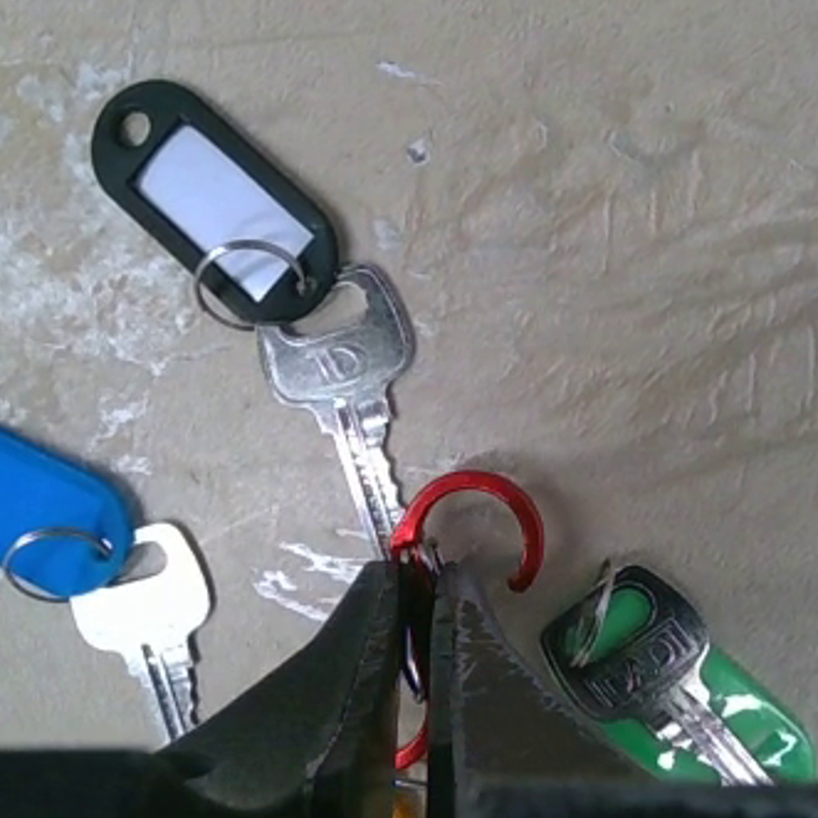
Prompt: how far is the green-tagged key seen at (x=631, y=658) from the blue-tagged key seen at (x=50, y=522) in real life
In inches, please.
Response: Roughly 4.0 in in a straight line.

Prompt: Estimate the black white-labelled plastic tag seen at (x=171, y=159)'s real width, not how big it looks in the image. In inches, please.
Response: Probably around 0.9 in.

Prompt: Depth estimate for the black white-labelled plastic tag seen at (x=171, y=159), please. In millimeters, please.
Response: About 156 mm.

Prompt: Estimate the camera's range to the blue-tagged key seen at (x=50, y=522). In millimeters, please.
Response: It's roughly 164 mm from the lens.

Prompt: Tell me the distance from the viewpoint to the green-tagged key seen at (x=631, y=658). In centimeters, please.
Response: Depth: 15.2 cm.

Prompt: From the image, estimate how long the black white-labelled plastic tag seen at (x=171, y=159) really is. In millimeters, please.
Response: It comes to about 49 mm.

